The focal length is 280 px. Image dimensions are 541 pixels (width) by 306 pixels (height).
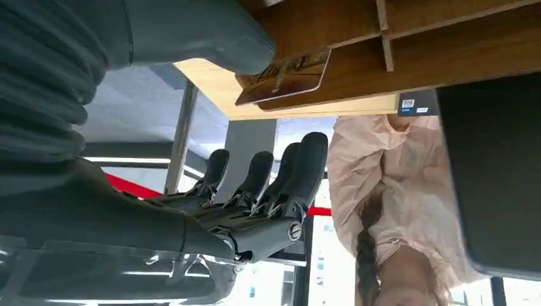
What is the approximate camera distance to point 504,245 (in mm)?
103

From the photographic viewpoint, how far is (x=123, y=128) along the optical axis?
264.3cm

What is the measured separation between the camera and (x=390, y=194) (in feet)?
2.344

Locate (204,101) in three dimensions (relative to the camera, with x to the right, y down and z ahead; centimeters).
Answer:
(-50.0, -40.7, 208.1)

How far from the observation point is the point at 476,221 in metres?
0.112

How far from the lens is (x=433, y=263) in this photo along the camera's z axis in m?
0.635

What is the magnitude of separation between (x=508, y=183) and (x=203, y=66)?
1.249 ft

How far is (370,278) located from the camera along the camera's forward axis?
0.679m

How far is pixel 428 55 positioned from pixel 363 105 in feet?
1.058

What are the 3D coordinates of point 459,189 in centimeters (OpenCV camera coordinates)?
(8.5, 1.5, 12.4)

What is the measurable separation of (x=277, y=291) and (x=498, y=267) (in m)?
3.153

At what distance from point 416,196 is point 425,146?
0.475 feet

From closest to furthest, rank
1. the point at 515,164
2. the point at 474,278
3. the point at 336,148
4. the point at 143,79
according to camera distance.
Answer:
the point at 515,164
the point at 474,278
the point at 336,148
the point at 143,79

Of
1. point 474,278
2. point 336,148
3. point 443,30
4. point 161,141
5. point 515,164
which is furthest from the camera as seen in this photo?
point 161,141

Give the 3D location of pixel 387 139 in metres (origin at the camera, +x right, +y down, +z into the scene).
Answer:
(0.263, -0.035, 0.620)

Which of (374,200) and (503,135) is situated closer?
(503,135)

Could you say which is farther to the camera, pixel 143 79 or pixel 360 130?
pixel 143 79

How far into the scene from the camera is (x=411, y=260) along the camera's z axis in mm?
649

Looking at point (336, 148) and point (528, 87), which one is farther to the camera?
point (336, 148)

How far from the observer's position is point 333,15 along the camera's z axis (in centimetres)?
17.1

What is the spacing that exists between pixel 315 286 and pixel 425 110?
8.967 feet

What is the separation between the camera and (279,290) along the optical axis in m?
2.921

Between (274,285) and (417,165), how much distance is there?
2.621m
